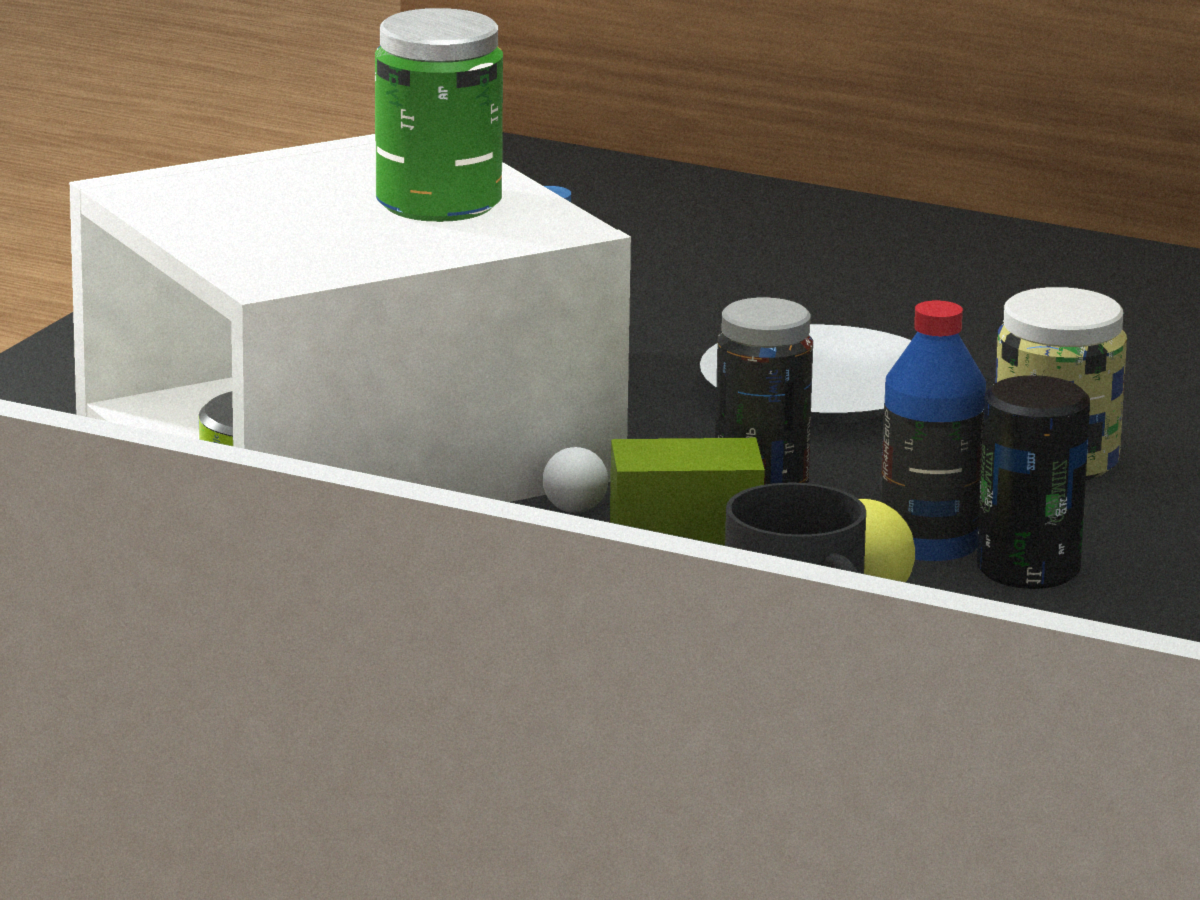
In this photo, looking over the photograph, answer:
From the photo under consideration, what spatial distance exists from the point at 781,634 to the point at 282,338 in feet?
1.995

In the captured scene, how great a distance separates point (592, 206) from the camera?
11.933 ft

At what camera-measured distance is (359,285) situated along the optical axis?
116.80 inches

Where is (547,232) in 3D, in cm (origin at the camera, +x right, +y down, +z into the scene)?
(-3.4, -14.2, 306.5)

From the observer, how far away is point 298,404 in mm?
2974

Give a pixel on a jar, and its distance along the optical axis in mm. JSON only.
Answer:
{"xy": [767, 383], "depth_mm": 3024}

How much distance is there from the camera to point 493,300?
3.021 m

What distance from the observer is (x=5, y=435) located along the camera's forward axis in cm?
262.9

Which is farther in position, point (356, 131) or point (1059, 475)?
point (356, 131)

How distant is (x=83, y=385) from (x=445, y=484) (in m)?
0.292

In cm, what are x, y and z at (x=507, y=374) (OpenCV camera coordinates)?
(-6.0, -4.9, 304.6)

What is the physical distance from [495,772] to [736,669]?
0.554 ft

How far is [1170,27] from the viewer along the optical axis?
11.541ft

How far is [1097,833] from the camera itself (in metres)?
2.401

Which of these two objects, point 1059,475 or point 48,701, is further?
point 1059,475

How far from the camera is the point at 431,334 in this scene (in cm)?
300.6

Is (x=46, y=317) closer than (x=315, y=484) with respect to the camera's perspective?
No

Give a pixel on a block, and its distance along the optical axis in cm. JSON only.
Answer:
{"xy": [681, 483], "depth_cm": 298.1}

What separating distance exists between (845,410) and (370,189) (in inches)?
14.40
